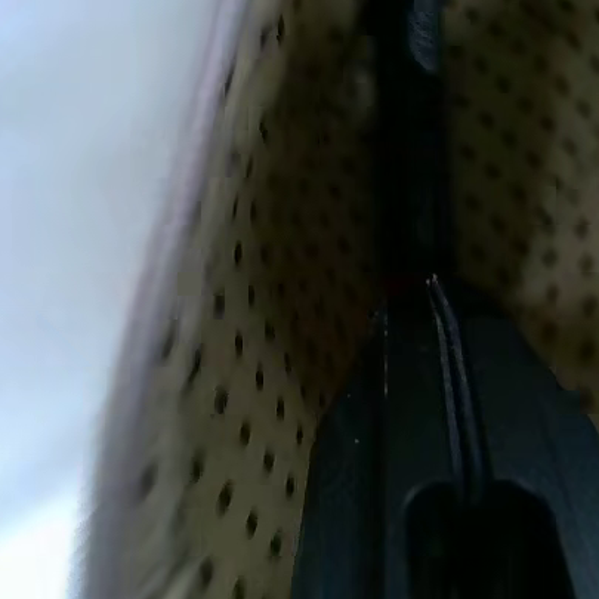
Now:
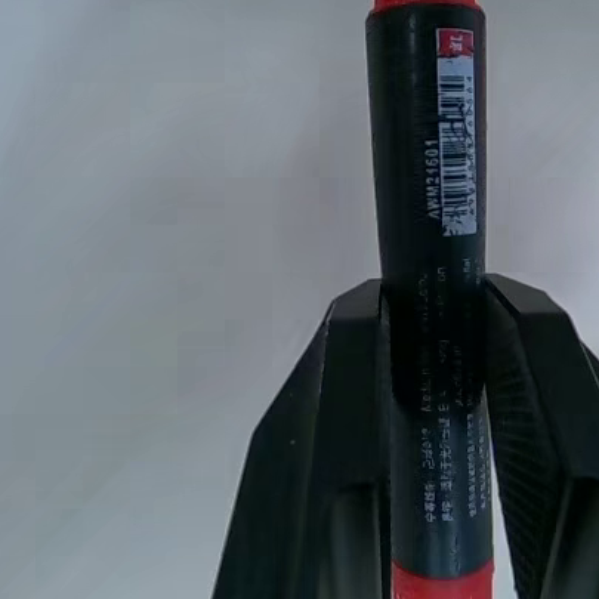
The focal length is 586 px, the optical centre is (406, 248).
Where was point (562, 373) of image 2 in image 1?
on the gripper
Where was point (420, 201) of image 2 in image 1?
moved
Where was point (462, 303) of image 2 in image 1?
moved
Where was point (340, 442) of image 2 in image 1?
on the gripper
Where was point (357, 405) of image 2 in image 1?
on the gripper
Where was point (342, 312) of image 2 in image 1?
on the gripper
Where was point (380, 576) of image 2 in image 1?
on the gripper
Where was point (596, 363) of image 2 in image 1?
on the gripper
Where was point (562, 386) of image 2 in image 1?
on the gripper
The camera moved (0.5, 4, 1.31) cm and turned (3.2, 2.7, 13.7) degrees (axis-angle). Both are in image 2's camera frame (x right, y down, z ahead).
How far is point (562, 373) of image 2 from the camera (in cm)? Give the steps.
Match in image 1: it moves with the camera, so can't triangulate
Depth by eye: about 6.8 cm
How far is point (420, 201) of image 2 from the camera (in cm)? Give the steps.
Match in image 1: it moved, so can't triangulate
Depth by eye: about 8.5 cm
